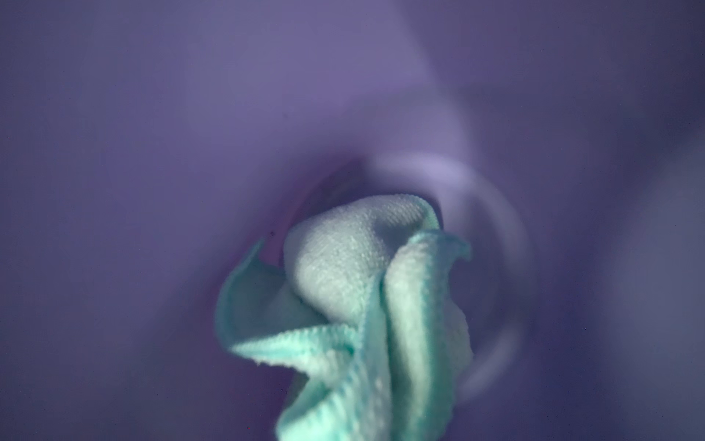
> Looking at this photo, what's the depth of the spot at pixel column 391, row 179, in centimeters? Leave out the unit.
14.7
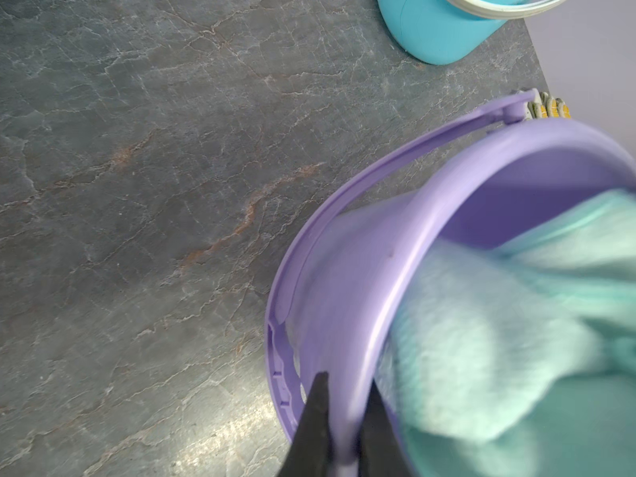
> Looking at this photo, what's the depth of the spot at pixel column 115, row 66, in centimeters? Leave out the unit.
25.1
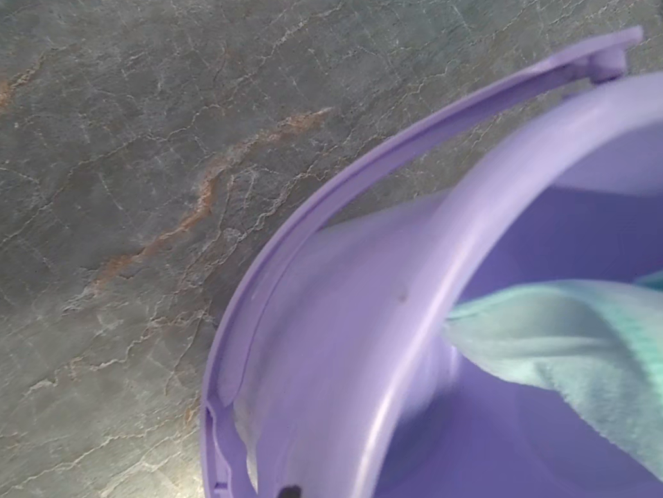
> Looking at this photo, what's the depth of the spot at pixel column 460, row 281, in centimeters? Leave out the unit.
7.0
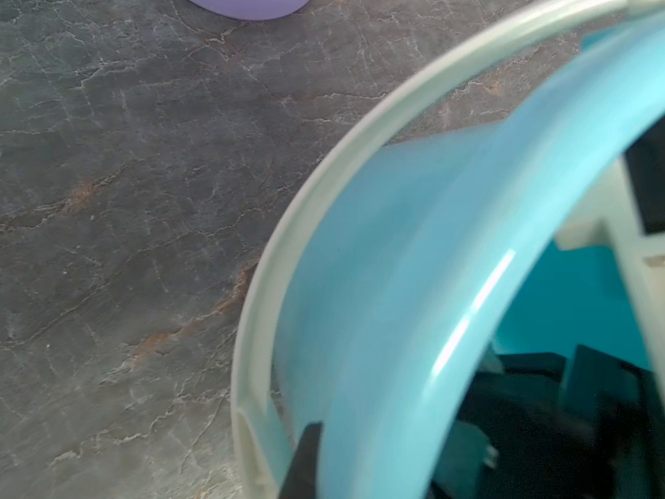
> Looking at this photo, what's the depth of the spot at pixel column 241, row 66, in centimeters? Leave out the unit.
32.2
